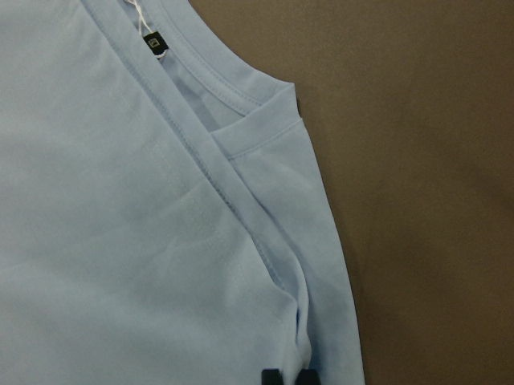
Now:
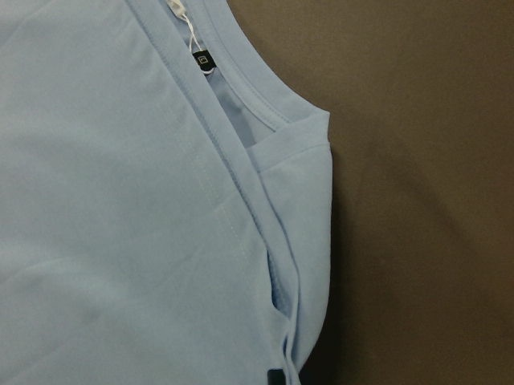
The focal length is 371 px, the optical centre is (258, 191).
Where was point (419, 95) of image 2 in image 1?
[443, 115]
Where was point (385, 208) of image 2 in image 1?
[403, 252]
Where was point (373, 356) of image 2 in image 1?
out of view
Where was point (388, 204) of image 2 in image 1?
[407, 246]
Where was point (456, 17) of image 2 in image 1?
[486, 22]
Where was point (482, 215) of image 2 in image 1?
out of view
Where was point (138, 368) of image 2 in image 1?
out of view
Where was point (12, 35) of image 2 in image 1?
out of view
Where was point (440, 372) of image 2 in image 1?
out of view
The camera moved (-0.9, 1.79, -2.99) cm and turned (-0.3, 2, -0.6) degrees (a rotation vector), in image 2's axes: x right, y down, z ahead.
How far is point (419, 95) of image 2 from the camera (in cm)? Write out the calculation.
Match in image 1: (443, 115)
Lens distortion: small
With the camera's turn undone = (443, 115) rotated by (0.3, -2, 0.6) degrees = (428, 116)
Shift in y = 116 - 95 = 21 px
Pixels from centre = 116 - 191 = -75 px
Depth = (focal length * move down - pixels from centre * move ahead) / shift = (371 * 1.79 - (-75) * (-2.99)) / 21 = (664.09 - 224.25) / 21 = 439.84 / 21 = 20.9 cm
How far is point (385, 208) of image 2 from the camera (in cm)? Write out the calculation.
Match in image 1: (403, 252)
Lens distortion: small
With the camera's turn undone = (403, 252) rotated by (0.3, -2, 0.6) degrees = (388, 251)
Shift in y = 251 - 208 = 43 px
Pixels from centre = 251 - 191 = 60 px
Depth = (focal length * move down - pixels from centre * move ahead) / shift = (371 * 1.79 - 60 * (-2.99)) / 43 = (664.09 - (-179.4)) / 43 = 843.49 / 43 = 19.6 cm
